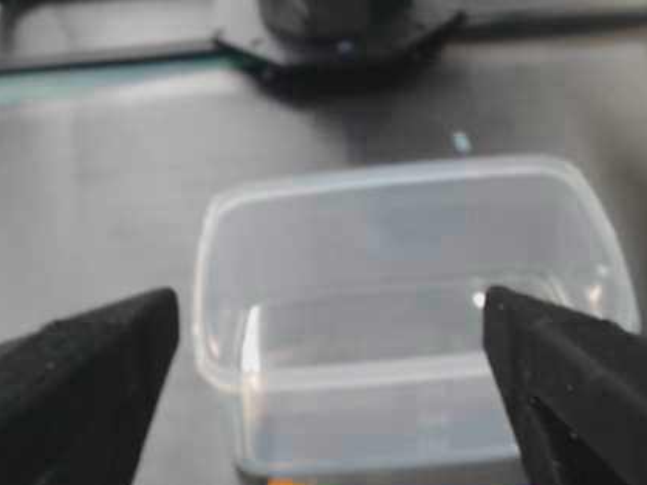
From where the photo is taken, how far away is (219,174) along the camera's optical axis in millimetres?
626

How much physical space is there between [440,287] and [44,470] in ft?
1.392

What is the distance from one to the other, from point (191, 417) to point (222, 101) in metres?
0.278

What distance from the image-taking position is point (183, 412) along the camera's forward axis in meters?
0.477

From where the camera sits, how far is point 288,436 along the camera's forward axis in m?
0.428

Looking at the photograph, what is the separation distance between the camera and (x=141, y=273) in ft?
1.835

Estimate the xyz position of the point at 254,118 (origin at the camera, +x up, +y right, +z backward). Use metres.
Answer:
(0.082, -0.046, -0.670)

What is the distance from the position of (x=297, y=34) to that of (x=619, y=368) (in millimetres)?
633

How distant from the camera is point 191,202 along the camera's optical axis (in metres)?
0.608

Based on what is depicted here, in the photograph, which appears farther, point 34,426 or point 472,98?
point 472,98

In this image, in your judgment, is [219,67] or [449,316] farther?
[219,67]

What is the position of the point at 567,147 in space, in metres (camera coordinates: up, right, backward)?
(0.057, 0.148, -0.617)

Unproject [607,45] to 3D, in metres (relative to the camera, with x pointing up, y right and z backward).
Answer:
(0.135, 0.195, -0.698)

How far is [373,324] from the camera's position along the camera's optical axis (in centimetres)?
50.5

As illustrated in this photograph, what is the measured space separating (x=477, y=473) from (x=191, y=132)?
1.074 ft

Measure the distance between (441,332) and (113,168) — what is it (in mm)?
257

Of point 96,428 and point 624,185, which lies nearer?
point 96,428

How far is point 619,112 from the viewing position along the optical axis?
0.640 meters

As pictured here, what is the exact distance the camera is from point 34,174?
642 millimetres

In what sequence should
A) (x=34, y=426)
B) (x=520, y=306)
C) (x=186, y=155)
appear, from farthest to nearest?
(x=186, y=155), (x=520, y=306), (x=34, y=426)

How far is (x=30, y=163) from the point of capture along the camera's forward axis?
0.651 m

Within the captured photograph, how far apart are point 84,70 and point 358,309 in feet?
1.092

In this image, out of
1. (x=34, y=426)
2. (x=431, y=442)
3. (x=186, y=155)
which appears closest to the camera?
(x=34, y=426)
